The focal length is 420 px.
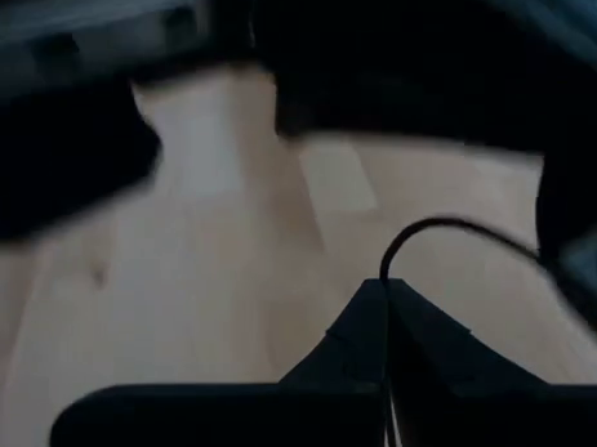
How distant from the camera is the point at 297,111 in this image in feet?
0.29

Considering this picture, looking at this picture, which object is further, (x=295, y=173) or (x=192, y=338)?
(x=295, y=173)

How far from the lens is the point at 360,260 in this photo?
0.25 meters

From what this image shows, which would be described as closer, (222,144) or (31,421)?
(31,421)

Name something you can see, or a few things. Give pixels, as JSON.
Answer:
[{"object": "cable", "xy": [437, 222]}]

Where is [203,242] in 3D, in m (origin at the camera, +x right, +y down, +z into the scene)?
(-0.058, 0.012, 0.268)

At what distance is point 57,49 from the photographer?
0.06 m

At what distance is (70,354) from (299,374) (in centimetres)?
20.9

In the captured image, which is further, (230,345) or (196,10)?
(230,345)

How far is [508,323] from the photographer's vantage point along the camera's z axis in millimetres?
214

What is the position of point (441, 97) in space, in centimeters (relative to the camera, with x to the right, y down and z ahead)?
(2.7, -2.4, 7.7)

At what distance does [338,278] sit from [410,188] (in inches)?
3.48

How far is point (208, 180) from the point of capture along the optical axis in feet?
1.00

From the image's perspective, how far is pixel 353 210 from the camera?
0.28 metres

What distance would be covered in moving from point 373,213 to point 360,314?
0.20 meters

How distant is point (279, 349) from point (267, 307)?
2.6 cm

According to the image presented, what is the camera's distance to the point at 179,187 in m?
0.30

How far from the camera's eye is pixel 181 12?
0.236ft
